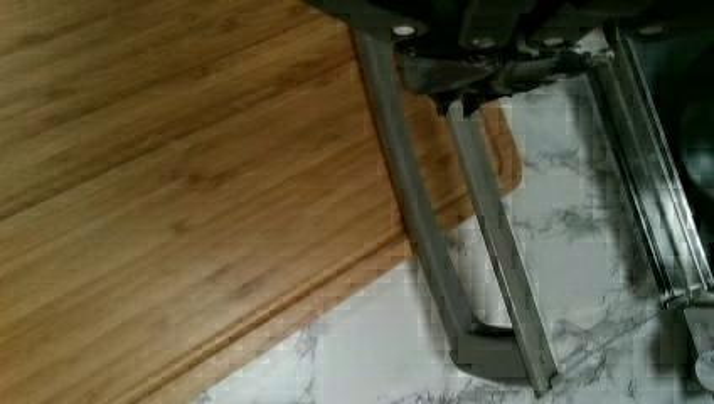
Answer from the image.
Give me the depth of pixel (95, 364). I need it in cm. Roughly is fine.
28 cm
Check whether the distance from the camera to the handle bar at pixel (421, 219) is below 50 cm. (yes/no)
Yes
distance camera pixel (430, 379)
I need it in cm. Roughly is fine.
35 cm
